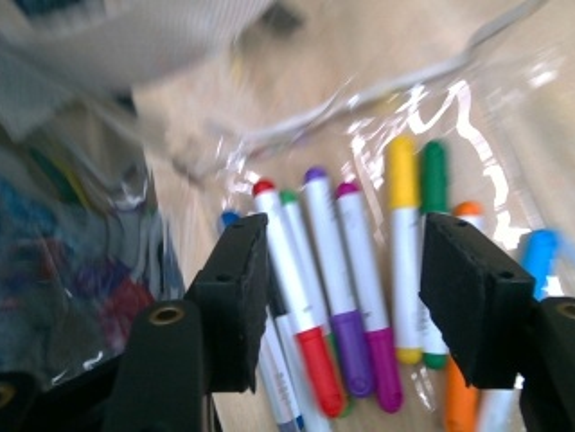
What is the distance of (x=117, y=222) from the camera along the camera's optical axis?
0.921ft

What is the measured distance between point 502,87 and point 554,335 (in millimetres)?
234

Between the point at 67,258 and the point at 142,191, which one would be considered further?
the point at 67,258

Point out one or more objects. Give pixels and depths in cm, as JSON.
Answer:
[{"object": "markers", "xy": [363, 270], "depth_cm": 22.5}]

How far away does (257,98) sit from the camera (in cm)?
26.5

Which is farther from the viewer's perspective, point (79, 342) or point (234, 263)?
point (79, 342)

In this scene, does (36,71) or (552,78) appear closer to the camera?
(36,71)

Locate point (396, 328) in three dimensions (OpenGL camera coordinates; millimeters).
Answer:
(63, -65, -221)

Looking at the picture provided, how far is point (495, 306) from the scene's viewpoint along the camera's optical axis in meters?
0.070

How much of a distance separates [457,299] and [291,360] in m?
0.163

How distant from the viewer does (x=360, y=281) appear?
22.5cm

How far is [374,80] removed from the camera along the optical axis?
259mm

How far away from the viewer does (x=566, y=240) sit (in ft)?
0.748

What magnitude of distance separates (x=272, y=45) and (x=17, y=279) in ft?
0.742

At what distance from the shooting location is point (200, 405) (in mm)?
51

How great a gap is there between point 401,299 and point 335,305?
0.039m

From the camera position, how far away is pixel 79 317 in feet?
0.930

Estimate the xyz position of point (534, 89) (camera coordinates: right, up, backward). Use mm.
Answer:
(161, 83, -243)
